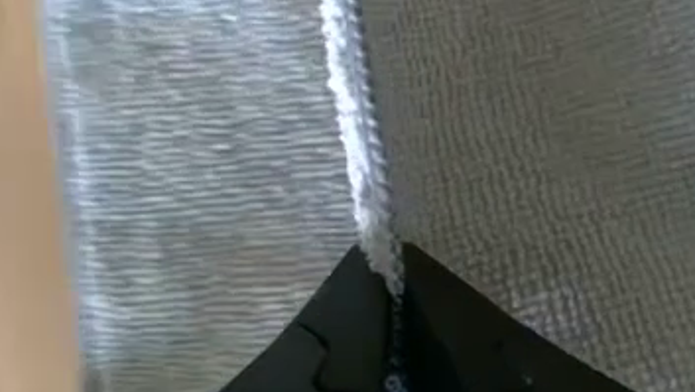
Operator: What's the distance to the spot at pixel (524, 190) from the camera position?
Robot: Close to 13.0 centimeters.
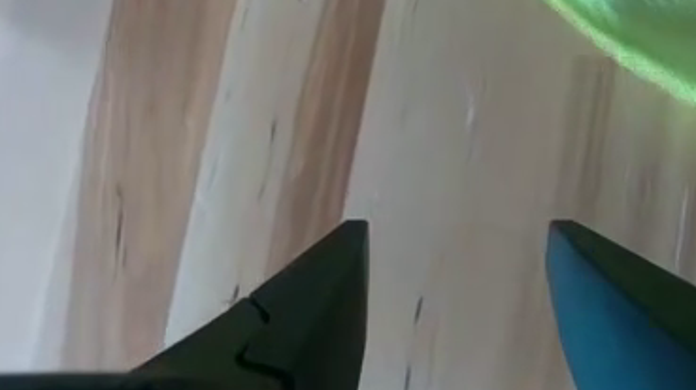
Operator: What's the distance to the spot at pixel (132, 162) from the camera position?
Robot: Close to 17.9 centimeters.
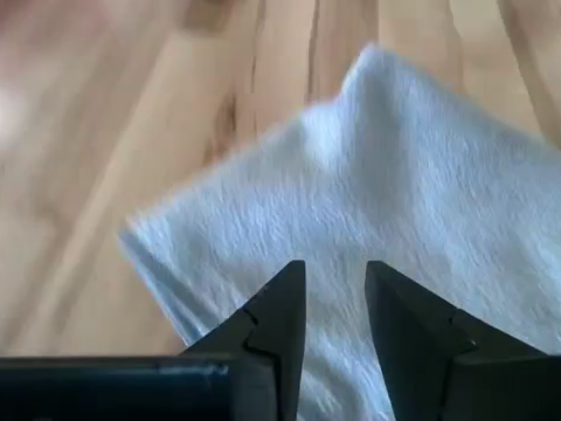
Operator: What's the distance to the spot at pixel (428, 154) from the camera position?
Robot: Close to 17.8 centimeters.
